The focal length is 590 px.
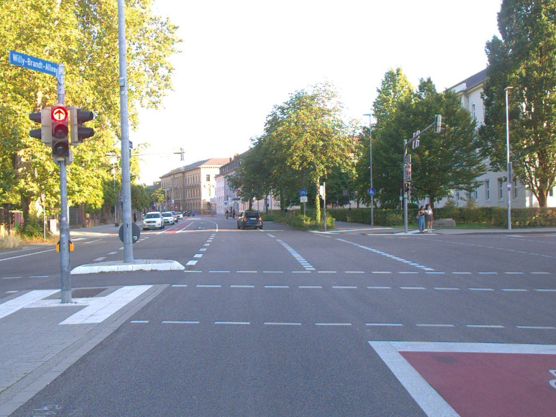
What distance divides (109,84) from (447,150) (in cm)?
2512

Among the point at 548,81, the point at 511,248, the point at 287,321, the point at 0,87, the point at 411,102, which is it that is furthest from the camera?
the point at 411,102

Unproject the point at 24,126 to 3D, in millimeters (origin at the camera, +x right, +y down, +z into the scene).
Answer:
(-12080, -3725, 27555)

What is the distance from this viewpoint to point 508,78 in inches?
1630

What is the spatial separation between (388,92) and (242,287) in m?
47.1

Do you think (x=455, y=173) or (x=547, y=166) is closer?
(x=547, y=166)

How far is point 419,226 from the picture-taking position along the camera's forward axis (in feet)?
122

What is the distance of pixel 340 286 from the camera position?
12.1 m

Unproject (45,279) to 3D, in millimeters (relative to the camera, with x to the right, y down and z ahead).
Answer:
(-5691, 1651, 14220)

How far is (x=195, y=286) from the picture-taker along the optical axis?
38.9ft

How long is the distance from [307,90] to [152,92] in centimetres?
1119

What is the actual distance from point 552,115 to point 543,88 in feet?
6.00

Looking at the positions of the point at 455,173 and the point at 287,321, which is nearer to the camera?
the point at 287,321

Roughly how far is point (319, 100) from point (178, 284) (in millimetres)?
33398

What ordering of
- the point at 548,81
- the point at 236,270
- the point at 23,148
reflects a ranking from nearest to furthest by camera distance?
the point at 236,270 < the point at 23,148 < the point at 548,81

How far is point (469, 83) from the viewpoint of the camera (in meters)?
70.1

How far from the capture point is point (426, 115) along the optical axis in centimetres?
4697

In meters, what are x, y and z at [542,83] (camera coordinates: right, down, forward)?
(19.12, -8.65, 42.96)

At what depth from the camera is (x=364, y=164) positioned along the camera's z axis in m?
53.2

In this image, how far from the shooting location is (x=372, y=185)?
183 feet

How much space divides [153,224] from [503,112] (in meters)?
32.4

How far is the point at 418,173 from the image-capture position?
4520cm

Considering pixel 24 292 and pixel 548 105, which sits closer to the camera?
pixel 24 292
